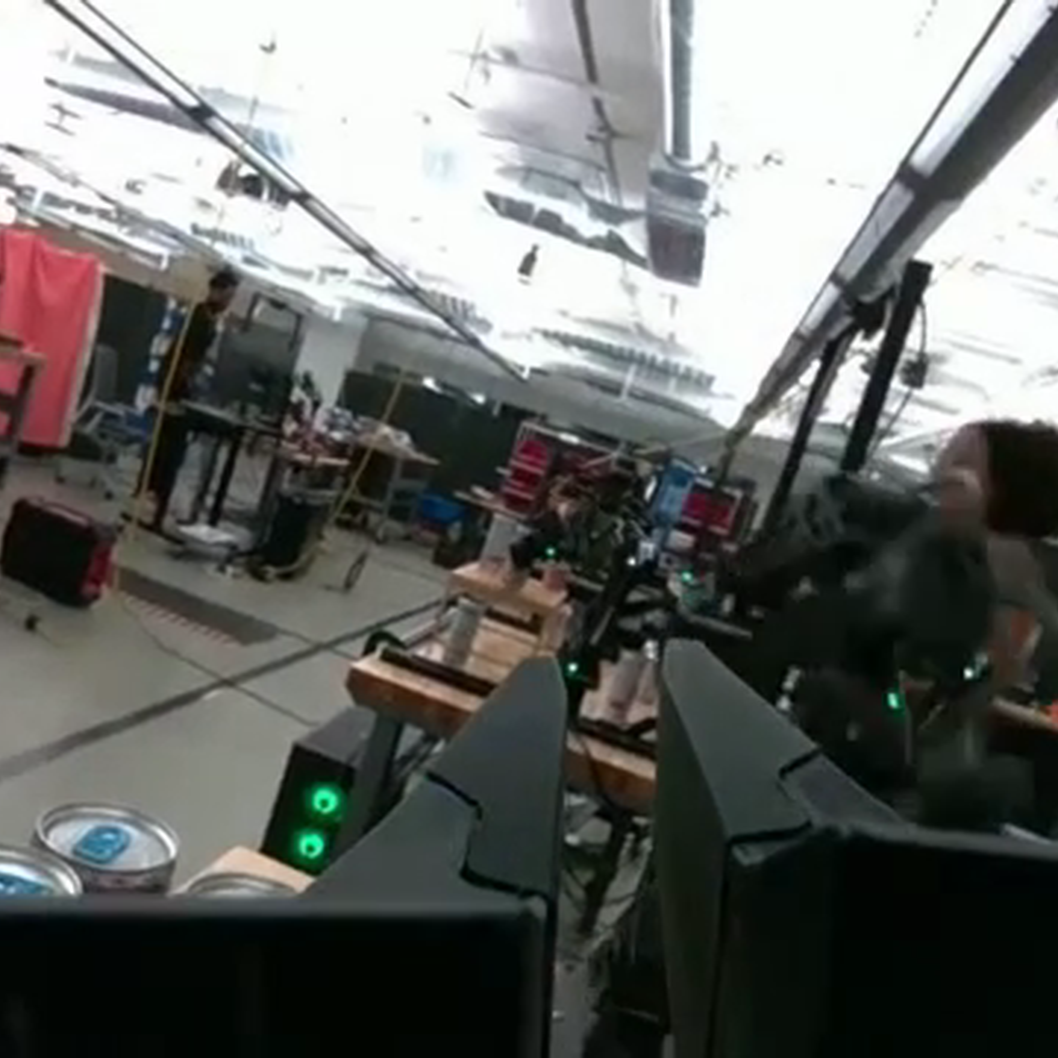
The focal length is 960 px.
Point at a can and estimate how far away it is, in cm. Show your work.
Location: (107, 839)
Opposite edges: (36, 845), (177, 851)
Span in pixels = √((177 − 36)² + (851 − 845)²) = 141 px
True span ≈ 5.1 cm
Distance from the camera = focal length × true span ÷ span in pixels = 960 × 5.1 ÷ 141 = 34.7 cm
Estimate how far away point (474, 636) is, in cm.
213.1
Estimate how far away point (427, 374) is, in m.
5.97
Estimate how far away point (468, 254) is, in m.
5.62
